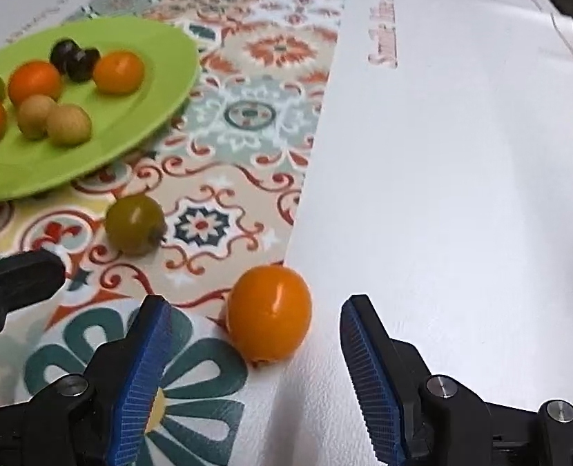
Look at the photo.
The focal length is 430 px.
Input: Is the orange at (269, 312) in excess of 10 cm from the lens? Answer yes or no.
Output: Yes.
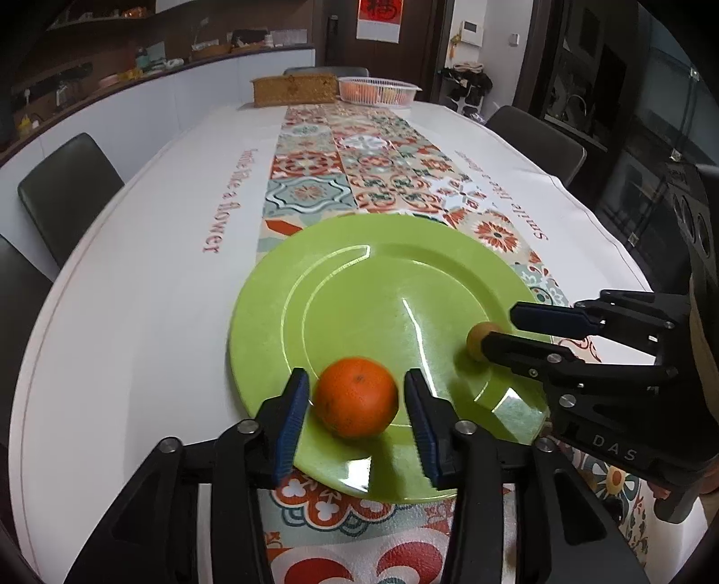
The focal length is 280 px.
Input: Is the orange at (355, 396) in excess of 20 cm from the lens? Answer yes or no.
Output: No.
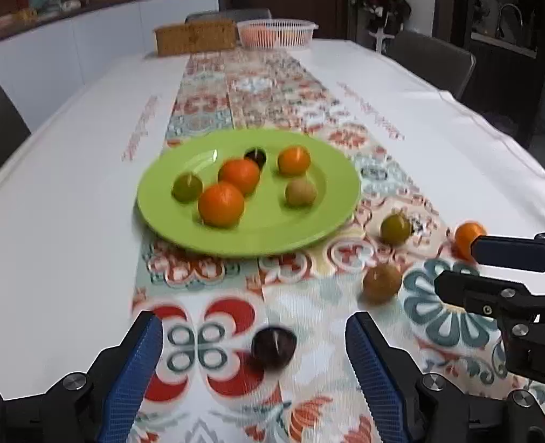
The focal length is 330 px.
Input: Is pixel (397, 62) in excess of 40 cm from the lens? Answer yes or no.
Output: Yes.
